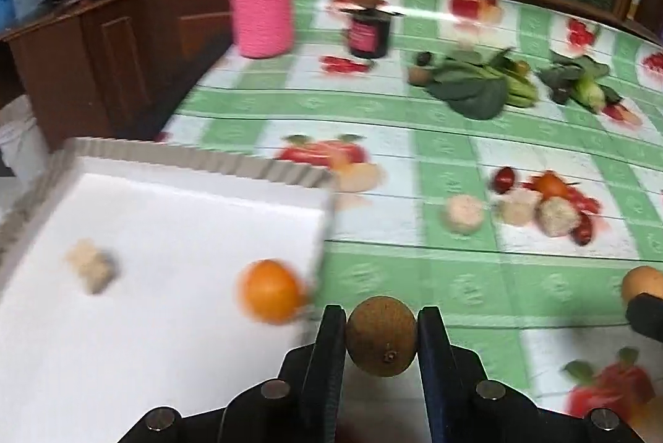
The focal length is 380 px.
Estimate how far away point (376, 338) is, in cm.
11.3
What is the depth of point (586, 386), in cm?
19.4
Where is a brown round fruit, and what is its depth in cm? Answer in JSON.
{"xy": [382, 342], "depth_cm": 11.3}
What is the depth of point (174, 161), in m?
0.247
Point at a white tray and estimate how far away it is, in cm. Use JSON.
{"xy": [136, 220], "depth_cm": 23.4}
